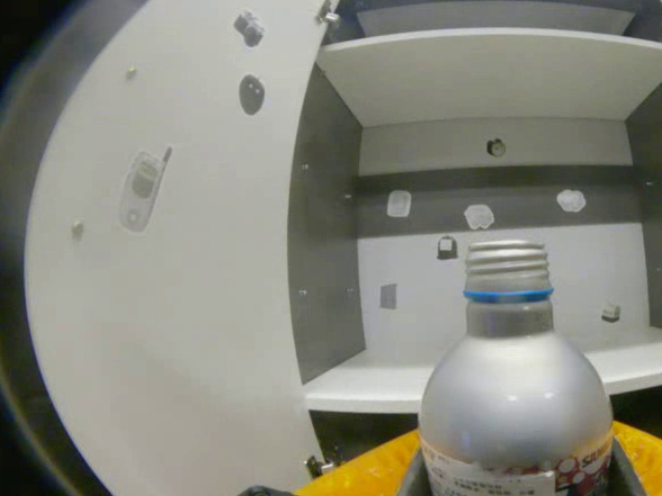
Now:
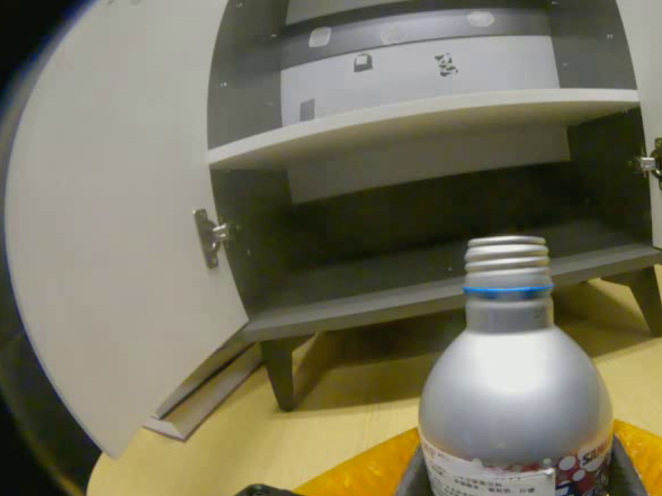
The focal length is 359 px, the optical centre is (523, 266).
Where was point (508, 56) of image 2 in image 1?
[598, 253]
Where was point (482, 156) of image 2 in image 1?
hidden
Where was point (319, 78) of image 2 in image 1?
[400, 258]
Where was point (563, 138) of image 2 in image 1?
hidden
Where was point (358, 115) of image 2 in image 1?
hidden
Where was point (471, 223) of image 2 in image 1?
hidden
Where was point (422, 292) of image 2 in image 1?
out of view
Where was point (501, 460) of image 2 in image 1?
moved
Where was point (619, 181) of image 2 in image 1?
out of view
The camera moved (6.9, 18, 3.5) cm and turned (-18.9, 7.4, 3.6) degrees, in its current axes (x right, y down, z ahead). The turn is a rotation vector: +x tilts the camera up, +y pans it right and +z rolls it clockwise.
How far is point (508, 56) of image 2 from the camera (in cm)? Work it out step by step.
In image 1: (598, 253)
Lens distortion: too large to triangulate
Depth by eye: about 52.3 cm
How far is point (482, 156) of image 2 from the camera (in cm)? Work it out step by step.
In image 1: hidden, so can't triangulate
Depth by eye: about 52.8 cm
